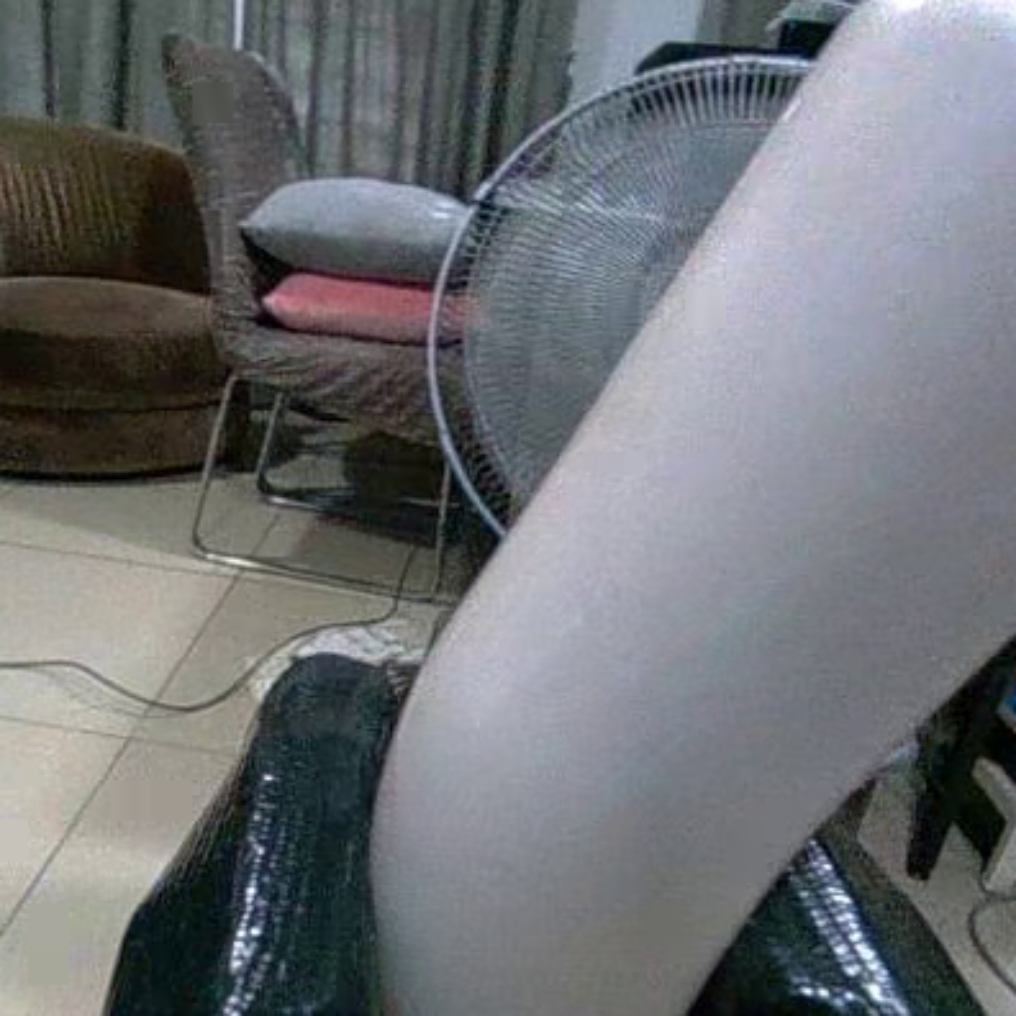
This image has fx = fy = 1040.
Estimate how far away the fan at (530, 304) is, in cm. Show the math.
Actual span ≈ 33.0 cm
Edge pixels: (444, 438), (688, 62)
Span in pixels = √((688 − 444)² + (438 − 62)²) = 448 px
Depth = focal length × actual span / span in pixels = 1040 × 33.0 / 448 = 76.6 cm
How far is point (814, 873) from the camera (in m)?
0.065
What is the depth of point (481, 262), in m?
0.815
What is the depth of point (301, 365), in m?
1.556
